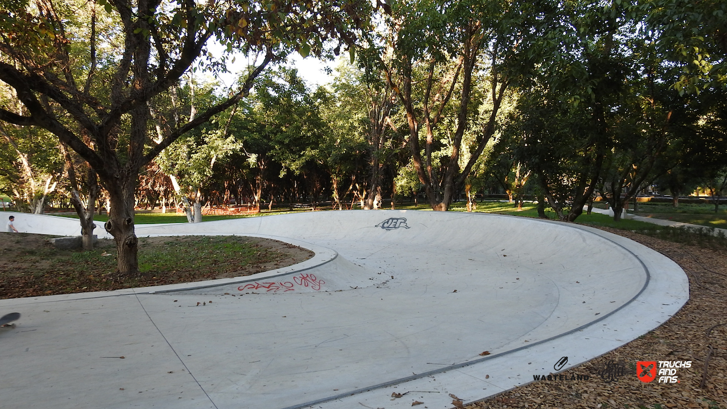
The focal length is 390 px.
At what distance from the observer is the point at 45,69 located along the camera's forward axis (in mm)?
7387

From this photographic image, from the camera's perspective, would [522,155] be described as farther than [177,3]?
Yes

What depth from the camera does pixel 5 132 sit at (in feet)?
45.9

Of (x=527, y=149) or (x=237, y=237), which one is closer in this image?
(x=237, y=237)

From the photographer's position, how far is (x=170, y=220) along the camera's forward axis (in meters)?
24.1

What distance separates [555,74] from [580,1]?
1822 millimetres

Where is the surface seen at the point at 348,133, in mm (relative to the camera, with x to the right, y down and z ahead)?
(-1054, -5042, 28062)

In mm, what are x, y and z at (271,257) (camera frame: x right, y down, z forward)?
(-2189, 1257, 9375)

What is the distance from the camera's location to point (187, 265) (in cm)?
882

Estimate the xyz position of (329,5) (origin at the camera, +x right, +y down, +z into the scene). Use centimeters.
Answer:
(-43, -250, 497)

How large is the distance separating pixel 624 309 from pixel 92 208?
12.5 meters

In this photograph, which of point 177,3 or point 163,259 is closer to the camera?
point 177,3

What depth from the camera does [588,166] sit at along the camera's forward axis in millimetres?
16062

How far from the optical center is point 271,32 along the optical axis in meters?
5.85

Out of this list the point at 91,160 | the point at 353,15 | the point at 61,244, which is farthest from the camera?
the point at 61,244

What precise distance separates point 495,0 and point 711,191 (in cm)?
5451

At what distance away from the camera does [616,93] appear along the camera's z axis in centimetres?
1322

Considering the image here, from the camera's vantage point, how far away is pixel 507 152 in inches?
808

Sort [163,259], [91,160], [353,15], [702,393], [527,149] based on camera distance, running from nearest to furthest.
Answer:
[702,393], [353,15], [91,160], [163,259], [527,149]

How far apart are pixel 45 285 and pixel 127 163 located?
8.02 ft

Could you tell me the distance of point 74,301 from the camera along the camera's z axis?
524cm

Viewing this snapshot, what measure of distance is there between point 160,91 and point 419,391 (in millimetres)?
6636

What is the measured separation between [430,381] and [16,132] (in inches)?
861
